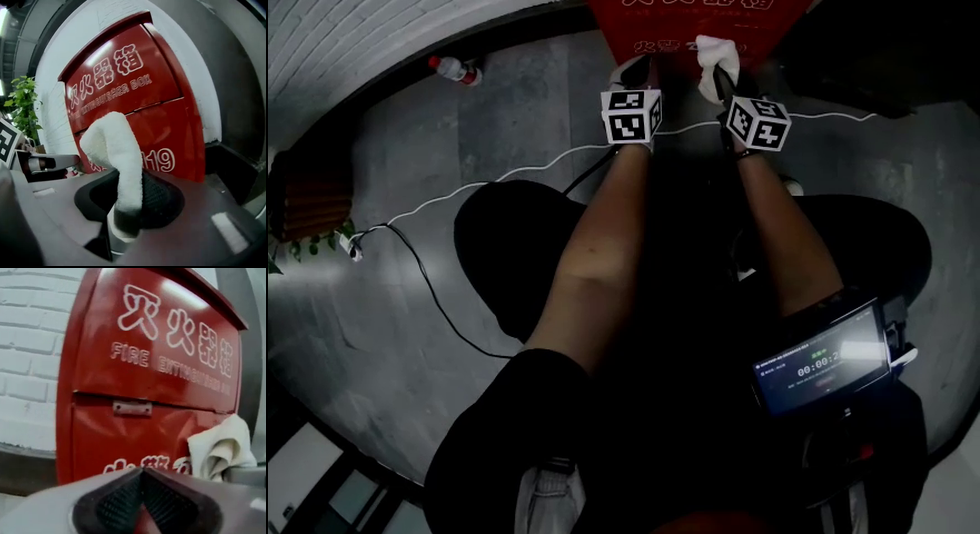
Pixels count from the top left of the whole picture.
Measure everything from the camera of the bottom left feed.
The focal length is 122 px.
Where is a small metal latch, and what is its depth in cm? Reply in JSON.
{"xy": [130, 409], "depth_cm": 13.3}
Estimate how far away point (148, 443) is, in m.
0.15
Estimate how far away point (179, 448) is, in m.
0.17
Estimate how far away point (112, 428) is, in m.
0.13
